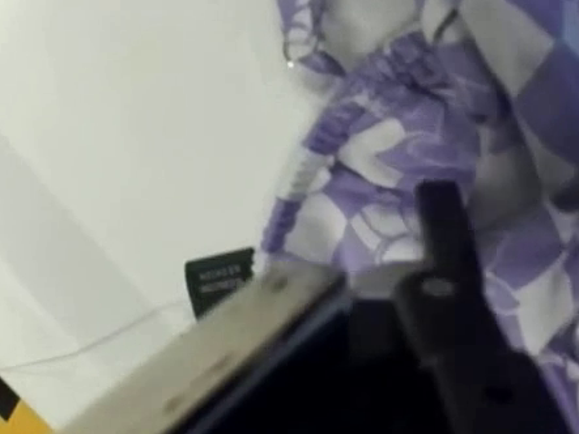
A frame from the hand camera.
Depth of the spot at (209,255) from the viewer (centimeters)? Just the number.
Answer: 22
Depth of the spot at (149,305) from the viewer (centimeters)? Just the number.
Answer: 22
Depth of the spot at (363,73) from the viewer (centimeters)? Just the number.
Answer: 18
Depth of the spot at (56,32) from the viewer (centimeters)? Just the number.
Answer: 19
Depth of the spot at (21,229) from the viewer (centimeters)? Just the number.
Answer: 22
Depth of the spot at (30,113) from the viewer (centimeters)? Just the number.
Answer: 20
